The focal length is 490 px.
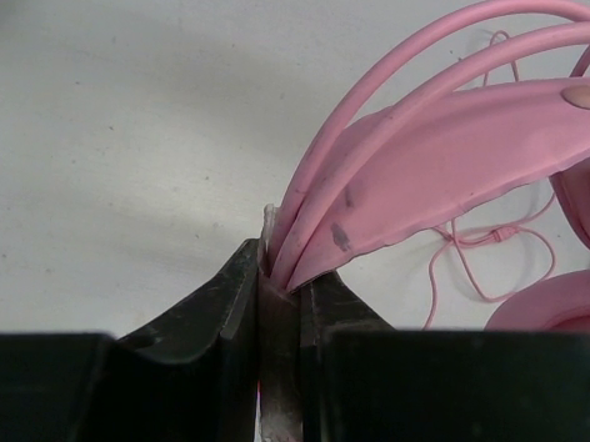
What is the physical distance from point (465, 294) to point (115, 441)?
1.896ft

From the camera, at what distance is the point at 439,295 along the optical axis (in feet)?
1.83

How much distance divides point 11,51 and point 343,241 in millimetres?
412

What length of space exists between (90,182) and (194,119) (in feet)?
0.36

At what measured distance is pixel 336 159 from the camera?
119 mm

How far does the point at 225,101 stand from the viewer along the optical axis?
0.47 meters

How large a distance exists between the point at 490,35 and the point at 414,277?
0.34m

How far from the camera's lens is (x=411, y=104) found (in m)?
0.12

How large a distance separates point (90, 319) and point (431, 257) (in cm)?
35.9

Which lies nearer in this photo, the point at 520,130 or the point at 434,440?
the point at 434,440

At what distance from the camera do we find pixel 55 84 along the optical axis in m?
0.42

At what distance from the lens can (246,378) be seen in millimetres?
99

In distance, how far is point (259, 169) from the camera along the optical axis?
0.48 metres

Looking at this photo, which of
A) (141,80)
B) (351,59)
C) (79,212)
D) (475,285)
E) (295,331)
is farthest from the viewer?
(475,285)

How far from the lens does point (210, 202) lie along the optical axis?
462mm

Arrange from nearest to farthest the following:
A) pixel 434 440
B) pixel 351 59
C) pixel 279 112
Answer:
pixel 434 440 < pixel 279 112 < pixel 351 59

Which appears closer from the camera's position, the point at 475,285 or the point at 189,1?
the point at 189,1

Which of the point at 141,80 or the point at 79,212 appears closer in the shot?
the point at 79,212

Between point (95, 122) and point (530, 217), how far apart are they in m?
0.52

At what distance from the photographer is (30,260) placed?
39.9 centimetres

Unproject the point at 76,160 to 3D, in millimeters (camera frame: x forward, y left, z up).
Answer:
(419, 186, 52)

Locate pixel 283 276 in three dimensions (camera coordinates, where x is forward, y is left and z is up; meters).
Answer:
(0.115, 0.003, -0.013)

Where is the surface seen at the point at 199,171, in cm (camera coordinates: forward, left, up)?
(46.0, 8.9, 4.7)
